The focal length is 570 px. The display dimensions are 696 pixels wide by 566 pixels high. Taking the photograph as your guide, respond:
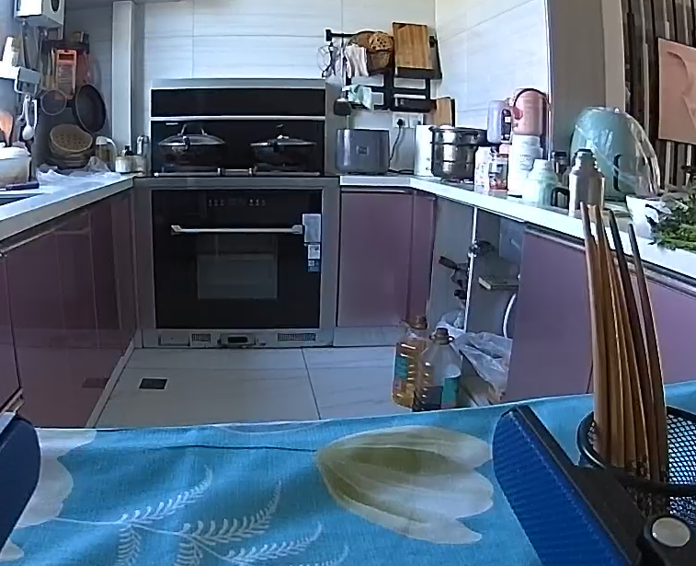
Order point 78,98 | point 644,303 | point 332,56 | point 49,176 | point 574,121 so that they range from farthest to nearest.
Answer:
point 332,56 > point 78,98 > point 49,176 > point 574,121 > point 644,303

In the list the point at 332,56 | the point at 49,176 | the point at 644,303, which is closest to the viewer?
the point at 644,303

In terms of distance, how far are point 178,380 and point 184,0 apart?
199.8 centimetres

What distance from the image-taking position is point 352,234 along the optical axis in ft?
8.48

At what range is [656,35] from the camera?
334.7cm

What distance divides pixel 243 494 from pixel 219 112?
8.656 feet

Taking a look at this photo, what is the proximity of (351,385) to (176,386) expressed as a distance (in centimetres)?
71.2

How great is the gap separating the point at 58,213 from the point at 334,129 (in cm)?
178.7

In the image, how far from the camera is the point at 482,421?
0.44 meters

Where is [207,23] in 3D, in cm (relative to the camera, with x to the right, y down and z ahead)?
(-72.6, -139.7, 274.7)

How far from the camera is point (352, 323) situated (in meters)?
2.69

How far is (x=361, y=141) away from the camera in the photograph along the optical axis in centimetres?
262.7

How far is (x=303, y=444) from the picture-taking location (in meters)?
0.39

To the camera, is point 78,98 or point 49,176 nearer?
point 49,176

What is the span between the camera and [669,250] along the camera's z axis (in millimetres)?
896

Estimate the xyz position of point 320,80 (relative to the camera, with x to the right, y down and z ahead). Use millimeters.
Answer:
(-128, -1069, 2864)

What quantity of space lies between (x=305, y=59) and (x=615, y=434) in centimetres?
294.5

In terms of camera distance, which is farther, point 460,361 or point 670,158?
point 670,158

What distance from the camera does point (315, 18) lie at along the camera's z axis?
2.85 meters

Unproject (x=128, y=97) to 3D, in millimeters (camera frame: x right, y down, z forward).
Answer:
(-1142, -983, 2706)

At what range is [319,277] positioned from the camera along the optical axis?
2.60 meters

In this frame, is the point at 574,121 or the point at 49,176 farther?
the point at 49,176

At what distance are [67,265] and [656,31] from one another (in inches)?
156.51
